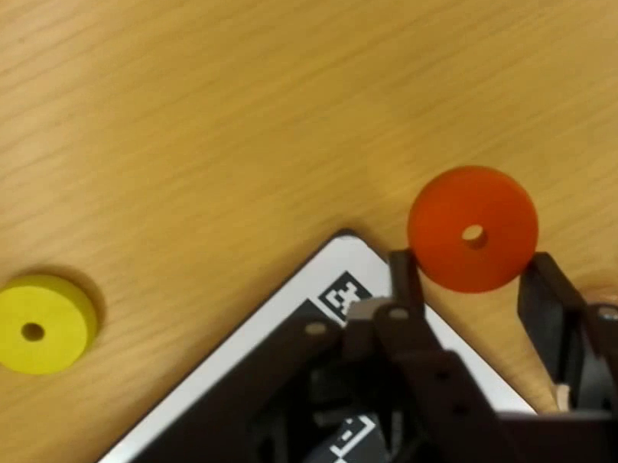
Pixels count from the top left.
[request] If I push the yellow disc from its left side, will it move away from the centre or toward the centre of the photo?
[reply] Toward the centre
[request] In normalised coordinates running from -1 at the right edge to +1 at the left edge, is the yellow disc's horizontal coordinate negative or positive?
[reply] Positive
